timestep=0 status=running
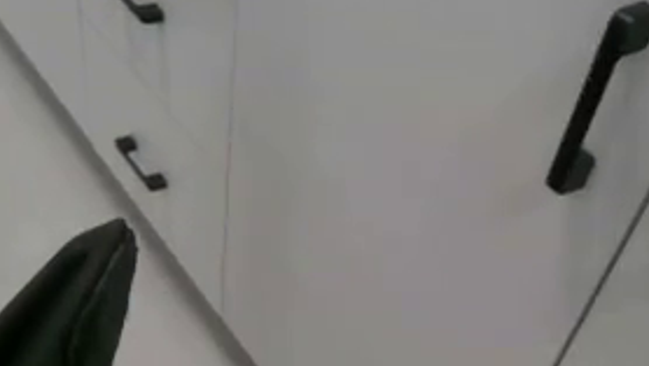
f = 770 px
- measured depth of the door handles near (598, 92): 33.8 centimetres
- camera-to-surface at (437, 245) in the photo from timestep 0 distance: 52.3 centimetres
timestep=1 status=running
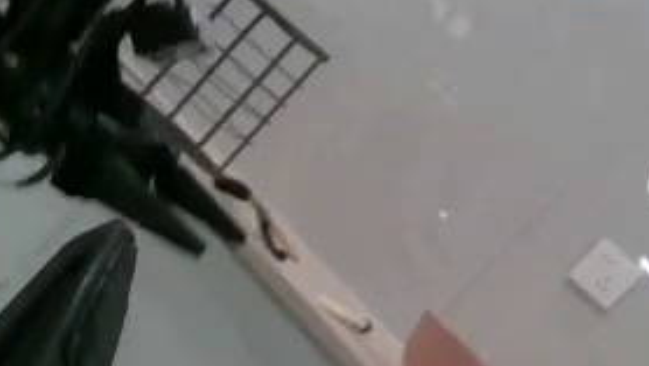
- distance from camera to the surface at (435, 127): 140.7 centimetres
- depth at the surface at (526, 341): 118.8 centimetres
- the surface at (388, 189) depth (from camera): 139.4 centimetres
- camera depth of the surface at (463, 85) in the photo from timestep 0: 45.5 centimetres
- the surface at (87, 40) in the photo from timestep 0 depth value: 98.3 centimetres
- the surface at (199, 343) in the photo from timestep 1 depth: 73.6 centimetres
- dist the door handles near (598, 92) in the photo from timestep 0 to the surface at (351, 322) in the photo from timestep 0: 38.3 centimetres
